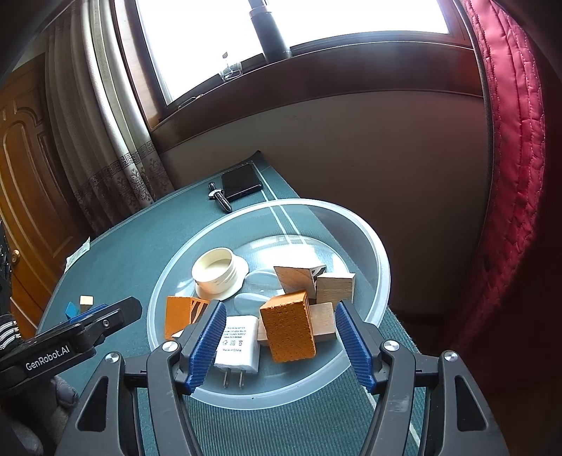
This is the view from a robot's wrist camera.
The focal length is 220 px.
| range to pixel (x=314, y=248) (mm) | 231 |
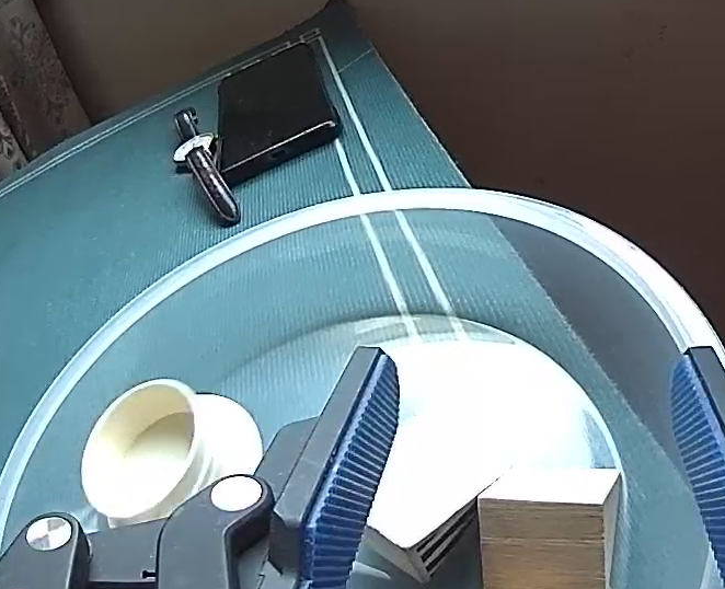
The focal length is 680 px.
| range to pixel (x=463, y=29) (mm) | 488 |
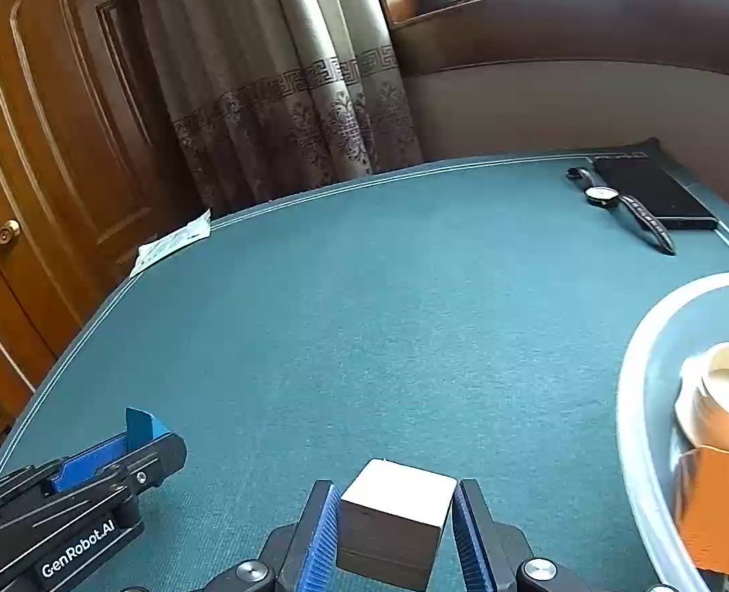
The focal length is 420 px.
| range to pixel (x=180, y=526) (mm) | 182 |
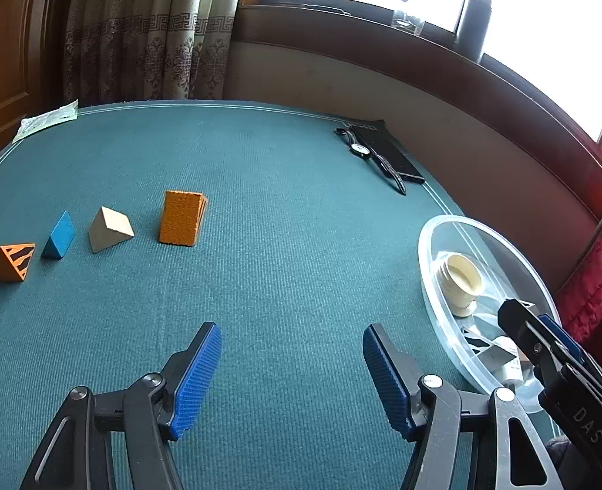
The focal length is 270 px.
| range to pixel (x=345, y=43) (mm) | 456 |
